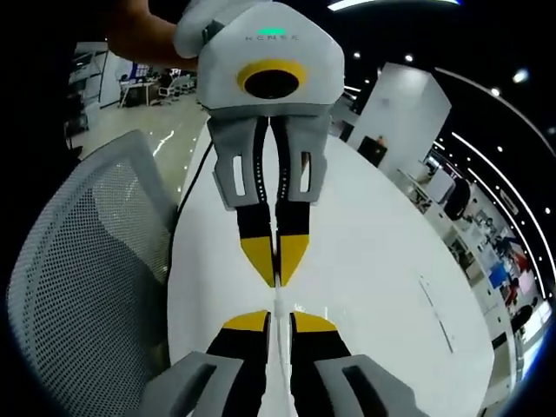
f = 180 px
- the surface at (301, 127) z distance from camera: 0.12m.
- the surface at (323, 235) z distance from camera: 0.38m.
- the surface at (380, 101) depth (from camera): 2.06m.
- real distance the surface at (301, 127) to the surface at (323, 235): 0.29m.
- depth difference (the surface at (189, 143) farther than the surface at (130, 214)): 1.94m.
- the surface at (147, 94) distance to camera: 2.85m.
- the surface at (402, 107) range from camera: 1.81m.
